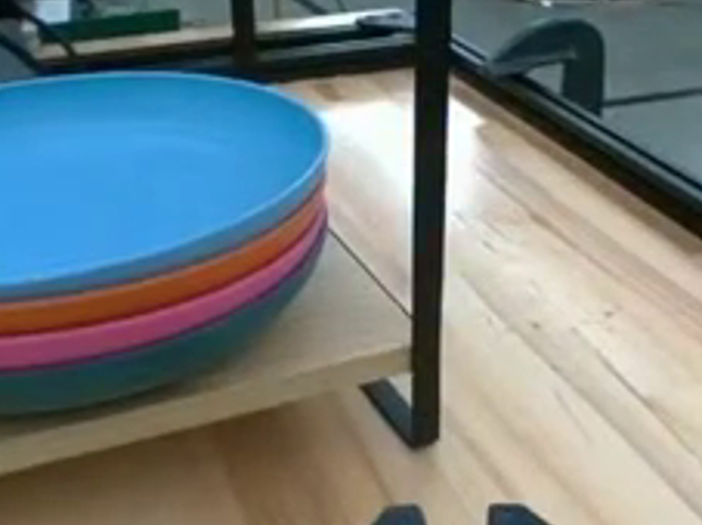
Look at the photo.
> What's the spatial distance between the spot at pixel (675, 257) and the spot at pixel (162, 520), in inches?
12.0 in
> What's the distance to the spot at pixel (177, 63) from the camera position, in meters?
0.807 m
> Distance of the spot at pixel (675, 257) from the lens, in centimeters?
51.3 cm
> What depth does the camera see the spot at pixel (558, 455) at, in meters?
0.364 m
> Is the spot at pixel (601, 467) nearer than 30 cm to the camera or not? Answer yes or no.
no
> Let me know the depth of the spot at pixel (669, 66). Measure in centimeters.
355.6 cm
